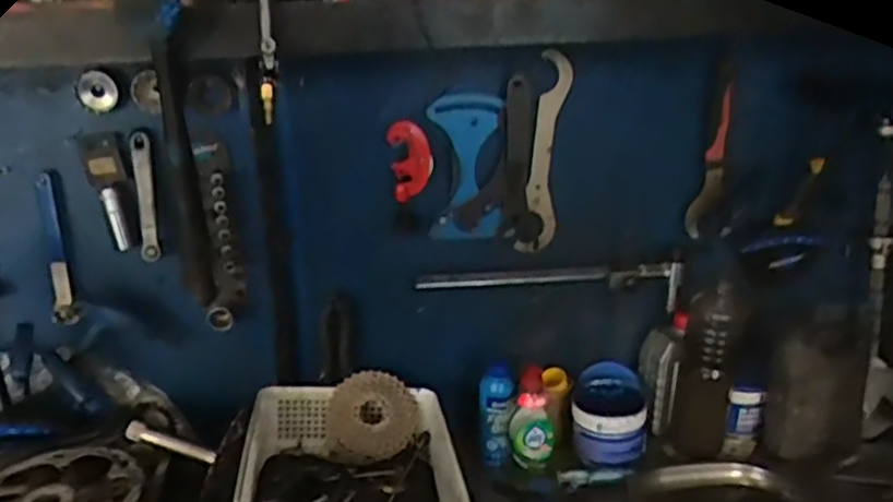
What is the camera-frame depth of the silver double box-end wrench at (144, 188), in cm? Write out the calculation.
Opposite edges: (138, 129), (152, 262)
Physical size across the line of sight ≈ 16.6 cm
Size in the image = sqrt((152 - 138)^2 + (262 - 129)^2) = 134 px
Focal length ≈ 750 px
Depth = focal length * physical size / size in the image = 750 * 16.6 / 134 = 92.9 cm
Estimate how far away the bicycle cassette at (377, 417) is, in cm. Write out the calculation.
Opposite edges: (325, 417), (419, 417)
Physical size across the line of sight ≈ 13.0 cm
Size in the image = 419 - 325 = 94 px
Depth = focal length * physical size / size in the image = 750 * 13.0 / 94 = 103.7 cm
